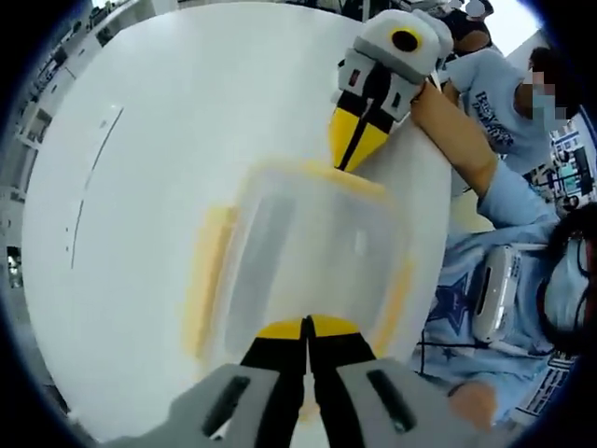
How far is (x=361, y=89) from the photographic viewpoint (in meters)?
0.130

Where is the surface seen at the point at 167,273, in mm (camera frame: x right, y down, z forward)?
(-148, 55, 172)

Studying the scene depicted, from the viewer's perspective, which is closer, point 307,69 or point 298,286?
point 298,286

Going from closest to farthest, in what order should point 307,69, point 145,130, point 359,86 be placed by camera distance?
point 359,86, point 145,130, point 307,69

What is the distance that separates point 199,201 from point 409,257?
247 millimetres

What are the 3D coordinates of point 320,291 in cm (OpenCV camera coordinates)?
(1.8, 7.0, 19.2)

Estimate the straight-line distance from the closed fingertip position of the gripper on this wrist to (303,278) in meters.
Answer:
0.067

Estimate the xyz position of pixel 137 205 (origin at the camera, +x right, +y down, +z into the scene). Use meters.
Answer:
(-0.199, -0.021, 0.174)

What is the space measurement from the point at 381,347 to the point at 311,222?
0.583 feet

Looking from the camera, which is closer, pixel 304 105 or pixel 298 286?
pixel 298 286

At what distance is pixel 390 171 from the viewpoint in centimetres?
21.9

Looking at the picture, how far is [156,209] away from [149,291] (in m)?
0.096

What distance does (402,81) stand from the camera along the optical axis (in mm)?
128

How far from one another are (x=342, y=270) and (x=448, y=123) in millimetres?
248

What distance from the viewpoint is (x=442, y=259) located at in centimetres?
21.8

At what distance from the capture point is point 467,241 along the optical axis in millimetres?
273

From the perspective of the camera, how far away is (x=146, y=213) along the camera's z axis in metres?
0.175

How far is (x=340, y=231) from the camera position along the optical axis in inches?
7.94

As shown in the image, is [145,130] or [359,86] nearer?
[359,86]

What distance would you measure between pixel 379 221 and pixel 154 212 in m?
0.256

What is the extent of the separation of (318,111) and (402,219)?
0.546ft

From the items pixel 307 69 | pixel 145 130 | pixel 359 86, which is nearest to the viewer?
pixel 359 86

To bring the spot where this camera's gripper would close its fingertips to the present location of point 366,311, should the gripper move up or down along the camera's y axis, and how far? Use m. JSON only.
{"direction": "down", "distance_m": 0.048}

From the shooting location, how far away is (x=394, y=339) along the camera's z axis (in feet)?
0.643

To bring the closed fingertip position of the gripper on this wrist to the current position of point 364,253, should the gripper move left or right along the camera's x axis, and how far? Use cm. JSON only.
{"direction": "right", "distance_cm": 6.8}

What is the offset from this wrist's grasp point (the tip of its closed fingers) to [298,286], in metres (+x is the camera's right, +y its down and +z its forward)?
(-0.002, 0.012, 0.066)

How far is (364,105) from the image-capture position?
13.6 cm
